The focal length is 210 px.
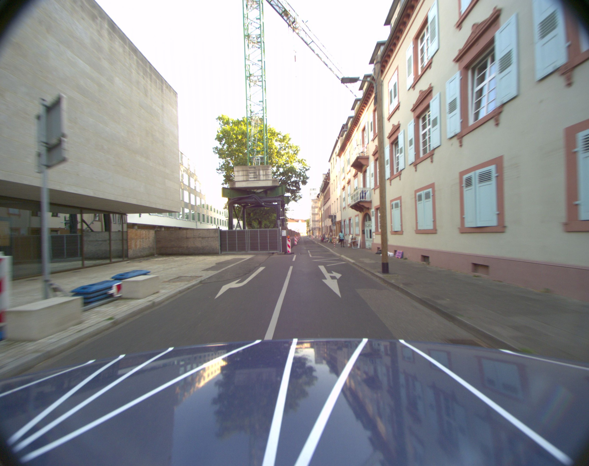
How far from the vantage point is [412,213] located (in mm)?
9559

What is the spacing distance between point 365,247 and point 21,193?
18459mm

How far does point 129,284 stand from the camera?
5.36 metres

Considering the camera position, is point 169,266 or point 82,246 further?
point 82,246

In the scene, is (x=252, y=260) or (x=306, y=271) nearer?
(x=306, y=271)

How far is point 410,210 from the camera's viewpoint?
974 cm

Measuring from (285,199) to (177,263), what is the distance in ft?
53.6

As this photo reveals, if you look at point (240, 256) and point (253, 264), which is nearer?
point (253, 264)

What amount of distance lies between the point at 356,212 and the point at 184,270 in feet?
45.2

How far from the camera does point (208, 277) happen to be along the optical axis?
27.0 ft

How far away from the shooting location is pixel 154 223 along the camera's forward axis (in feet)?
89.8

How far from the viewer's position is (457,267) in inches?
269

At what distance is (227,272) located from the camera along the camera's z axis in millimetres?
9449

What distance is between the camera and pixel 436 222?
7.89m

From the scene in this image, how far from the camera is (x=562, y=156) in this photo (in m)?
4.03

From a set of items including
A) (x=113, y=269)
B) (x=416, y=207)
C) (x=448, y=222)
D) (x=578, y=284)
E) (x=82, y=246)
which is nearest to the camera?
(x=578, y=284)

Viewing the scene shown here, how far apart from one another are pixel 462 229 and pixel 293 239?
21544 millimetres

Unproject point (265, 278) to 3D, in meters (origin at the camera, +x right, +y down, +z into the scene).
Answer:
(-1.16, 1.66, 7.91)

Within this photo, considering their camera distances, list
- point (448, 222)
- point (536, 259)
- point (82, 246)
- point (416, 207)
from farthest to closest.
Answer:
point (82, 246)
point (416, 207)
point (448, 222)
point (536, 259)

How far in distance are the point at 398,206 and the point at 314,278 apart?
642cm

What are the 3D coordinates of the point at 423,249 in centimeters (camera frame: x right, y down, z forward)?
(546, 62, 886)

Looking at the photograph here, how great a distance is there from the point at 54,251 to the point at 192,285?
1604 centimetres

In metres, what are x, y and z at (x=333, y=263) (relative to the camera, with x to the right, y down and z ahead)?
(2.10, 1.57, 11.47)
